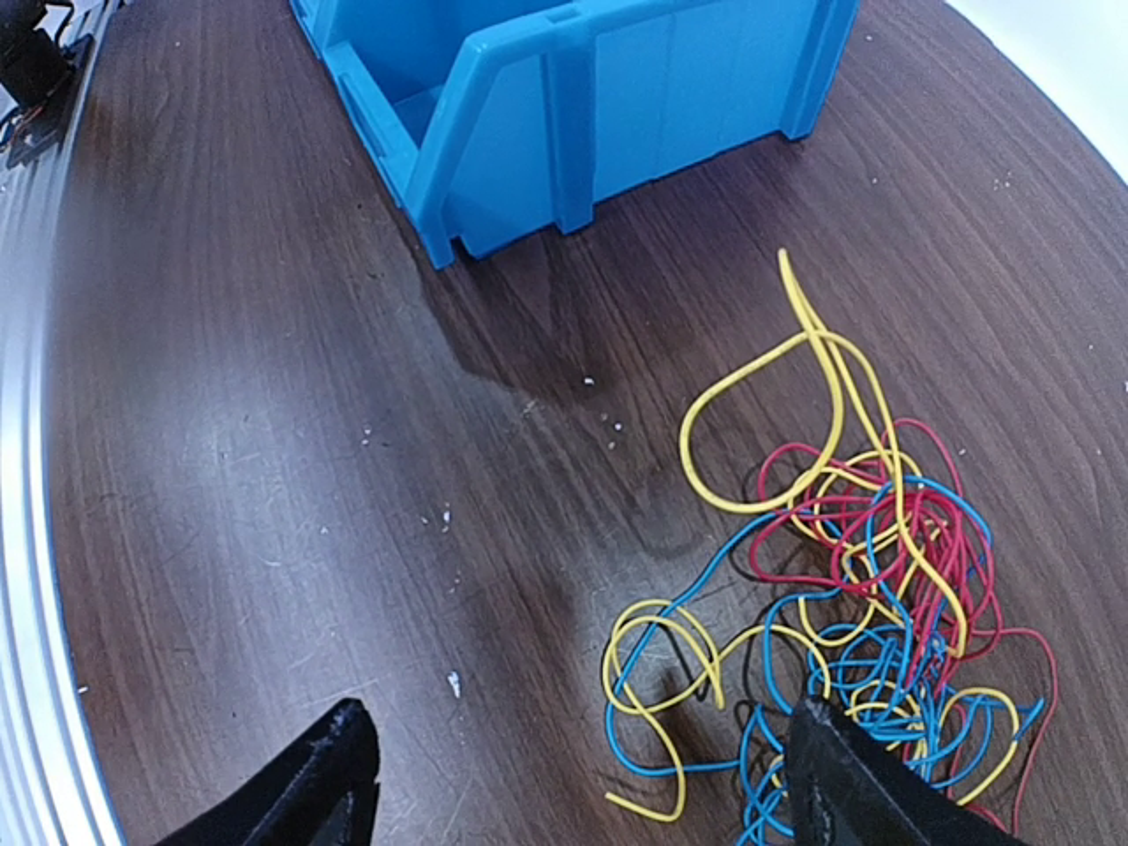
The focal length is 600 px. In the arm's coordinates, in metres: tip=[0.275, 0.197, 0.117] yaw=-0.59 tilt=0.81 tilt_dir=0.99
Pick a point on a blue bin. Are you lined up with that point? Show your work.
Blue bin: pixel (503, 115)
Going straight down, the gripper lands at: (585, 699)
Gap right in the image ≈ -0.024 m
Gap up in the image ≈ 0.183 m
Image right, in the arm's axes = (cos(yaw), sin(yaw)) = (cos(-0.59), sin(-0.59)) = (0.831, -0.556)
Image up, in the arm's axes = (-sin(yaw), cos(yaw)) = (0.556, 0.831)
Move = gap right × image right + gap up × image up = -0.024 × (0.831, -0.556) + 0.183 × (0.556, 0.831) = (0.082, 0.165) m
Goal = tip + move = (0.275, 0.197) + (0.082, 0.165) = (0.357, 0.362) m
Distance to move = √(0.082² + 0.165²) = 0.184 m
Lined up (within 0.02 m)? 0.184 ≥ 0.02, so no
